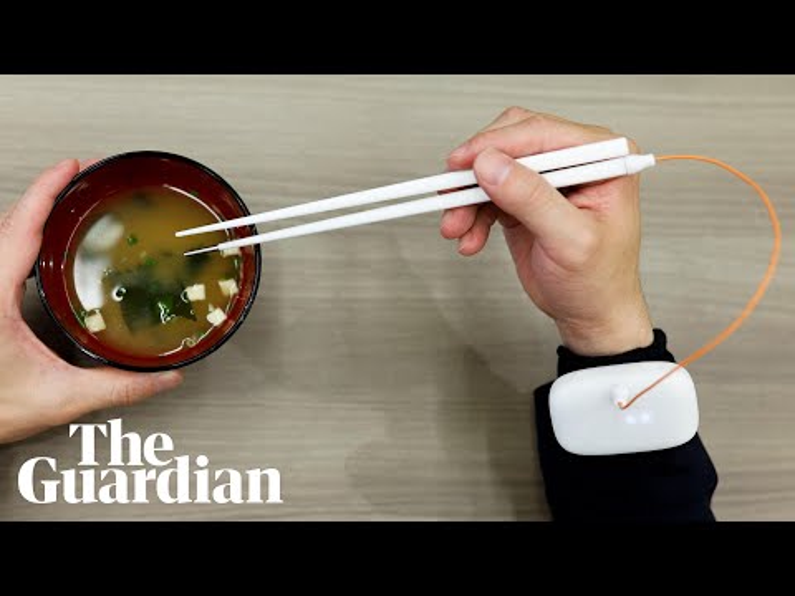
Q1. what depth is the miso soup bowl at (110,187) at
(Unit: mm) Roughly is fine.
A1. 624

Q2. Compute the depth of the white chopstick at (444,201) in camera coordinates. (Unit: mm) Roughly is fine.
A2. 603

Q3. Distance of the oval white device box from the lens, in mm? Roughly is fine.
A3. 635

